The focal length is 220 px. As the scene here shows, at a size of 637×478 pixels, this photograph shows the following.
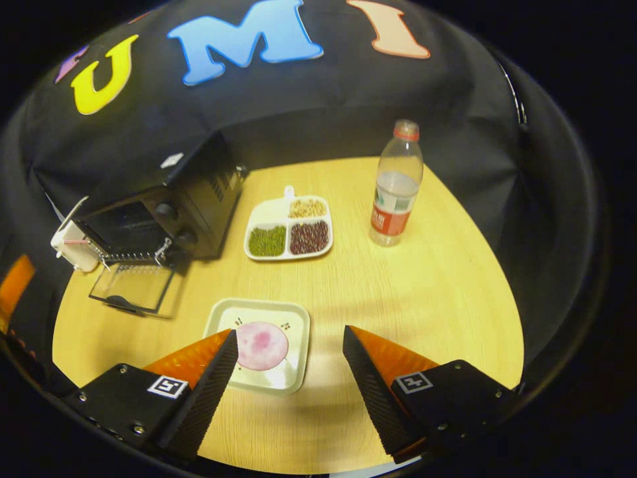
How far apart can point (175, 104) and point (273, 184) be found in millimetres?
385

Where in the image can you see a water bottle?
[396, 182]

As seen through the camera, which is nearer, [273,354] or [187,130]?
[273,354]

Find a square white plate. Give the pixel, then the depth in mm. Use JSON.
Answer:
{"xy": [284, 382], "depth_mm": 211}

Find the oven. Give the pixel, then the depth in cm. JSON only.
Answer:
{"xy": [158, 199], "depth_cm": 23.9}

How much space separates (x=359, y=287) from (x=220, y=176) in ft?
1.17

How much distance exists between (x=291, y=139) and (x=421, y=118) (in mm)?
354

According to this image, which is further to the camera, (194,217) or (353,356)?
(194,217)

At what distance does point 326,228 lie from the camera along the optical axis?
380mm

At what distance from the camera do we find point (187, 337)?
259 millimetres

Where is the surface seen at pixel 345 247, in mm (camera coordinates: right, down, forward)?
(46, 17, 359)

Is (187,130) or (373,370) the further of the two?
(187,130)

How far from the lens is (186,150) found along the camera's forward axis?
301mm

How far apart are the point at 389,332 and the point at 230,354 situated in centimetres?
21.7

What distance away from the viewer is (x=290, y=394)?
19.8cm

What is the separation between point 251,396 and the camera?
0.20 m

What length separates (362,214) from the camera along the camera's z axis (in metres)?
0.41

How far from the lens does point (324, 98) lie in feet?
1.30

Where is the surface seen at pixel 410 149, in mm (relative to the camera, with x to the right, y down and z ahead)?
(110, -116, 210)

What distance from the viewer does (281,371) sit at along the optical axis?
0.729 ft
